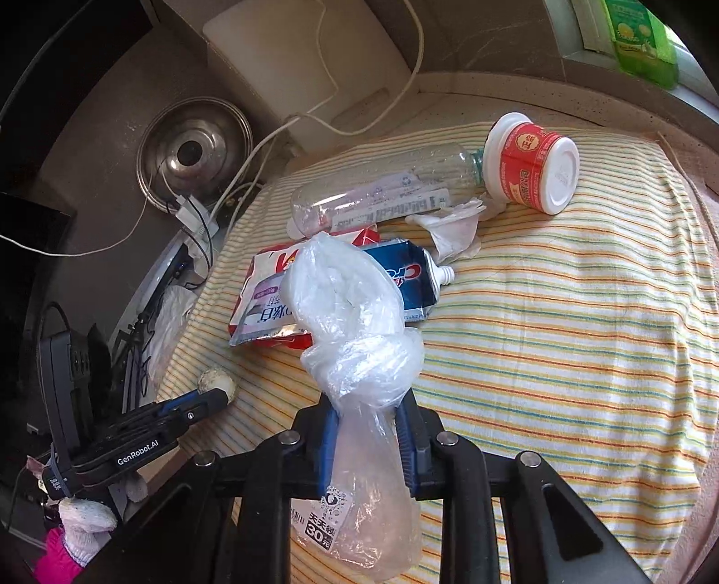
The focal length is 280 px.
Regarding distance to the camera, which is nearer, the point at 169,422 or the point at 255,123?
the point at 169,422

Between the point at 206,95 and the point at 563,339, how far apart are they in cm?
76.3

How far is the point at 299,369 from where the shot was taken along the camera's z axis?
0.20 m

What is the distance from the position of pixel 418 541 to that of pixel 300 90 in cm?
54.9

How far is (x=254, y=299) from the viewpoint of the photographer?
0.21m

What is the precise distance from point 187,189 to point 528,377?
2.279ft

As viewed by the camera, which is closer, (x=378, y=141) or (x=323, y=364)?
(x=323, y=364)

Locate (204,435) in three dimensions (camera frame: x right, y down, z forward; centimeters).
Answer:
(-15.8, 14.1, 22.2)

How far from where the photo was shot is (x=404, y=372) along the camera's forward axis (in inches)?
3.96

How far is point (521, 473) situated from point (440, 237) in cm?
14.6

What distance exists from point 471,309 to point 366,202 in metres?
0.15

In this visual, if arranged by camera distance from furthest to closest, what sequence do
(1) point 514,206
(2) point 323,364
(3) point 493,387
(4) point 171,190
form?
(4) point 171,190
(1) point 514,206
(3) point 493,387
(2) point 323,364

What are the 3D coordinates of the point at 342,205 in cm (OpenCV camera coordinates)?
(-1.5, -7.7, 24.1)

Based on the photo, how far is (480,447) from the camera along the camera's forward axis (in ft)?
0.36

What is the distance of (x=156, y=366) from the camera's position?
0.38 metres

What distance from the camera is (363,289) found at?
0.391 ft

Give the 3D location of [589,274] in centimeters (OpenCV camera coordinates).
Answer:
(13.4, -1.3, 12.2)

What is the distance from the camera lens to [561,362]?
0.11 metres

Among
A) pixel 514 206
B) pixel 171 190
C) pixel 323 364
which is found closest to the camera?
pixel 323 364

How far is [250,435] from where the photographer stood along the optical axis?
0.19 m

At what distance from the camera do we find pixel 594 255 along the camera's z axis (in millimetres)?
125

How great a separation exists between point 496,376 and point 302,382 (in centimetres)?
13.5

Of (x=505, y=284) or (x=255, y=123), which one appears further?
(x=255, y=123)
